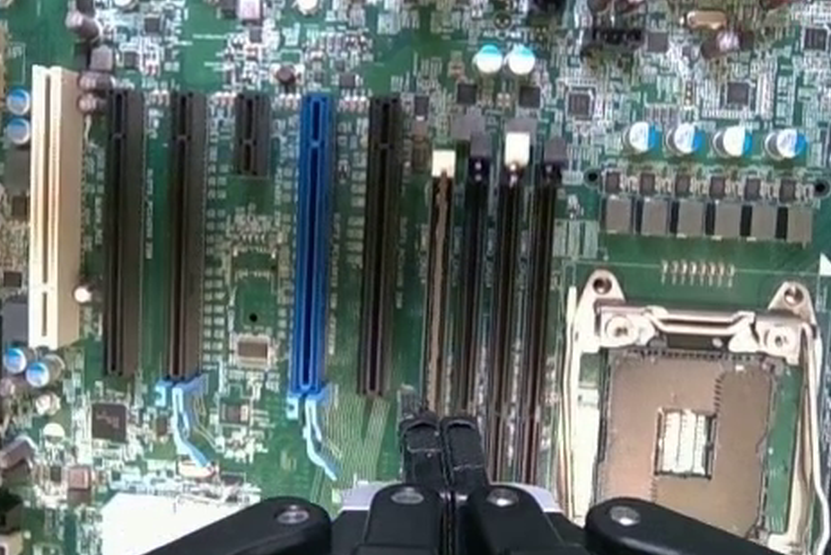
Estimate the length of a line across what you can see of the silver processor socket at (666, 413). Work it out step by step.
True size ≈ 7.4 cm
Edges: (563, 407), (819, 422)
Size in pixels = sqrt((819 - 563)^2 + (422 - 407)^2) = 256 px
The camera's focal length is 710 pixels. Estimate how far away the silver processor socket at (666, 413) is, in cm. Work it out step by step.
Distance = focal length * true size / size in pixels = 710 * 7.4 / 256 = 20.5 cm
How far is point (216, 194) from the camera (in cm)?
22.4
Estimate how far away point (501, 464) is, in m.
0.22
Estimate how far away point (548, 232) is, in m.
0.21
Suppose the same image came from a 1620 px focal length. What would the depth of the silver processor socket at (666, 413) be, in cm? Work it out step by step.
Distance = focal length * true size / size in pixels = 1620 * 7.4 / 256 = 46.8 cm
